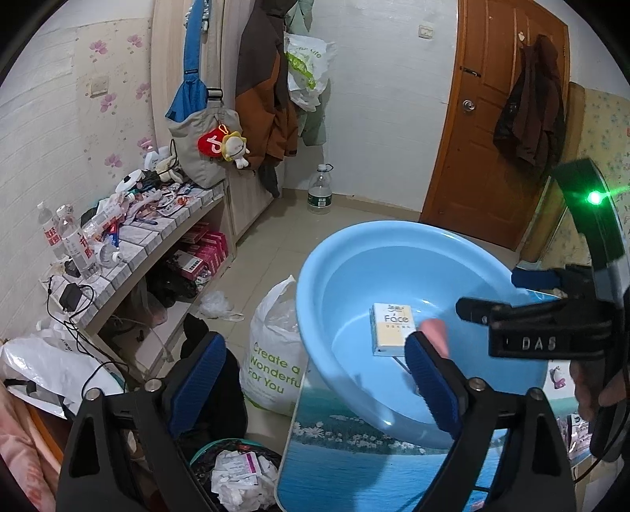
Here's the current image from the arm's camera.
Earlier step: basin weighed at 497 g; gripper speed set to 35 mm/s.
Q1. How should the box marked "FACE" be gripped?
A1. Gently, by its sides

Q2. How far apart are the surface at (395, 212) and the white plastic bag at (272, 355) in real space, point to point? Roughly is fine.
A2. 137 centimetres.

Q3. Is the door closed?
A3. Yes, it's shut

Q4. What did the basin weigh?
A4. 497 g

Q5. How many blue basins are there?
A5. There is one blue basin.

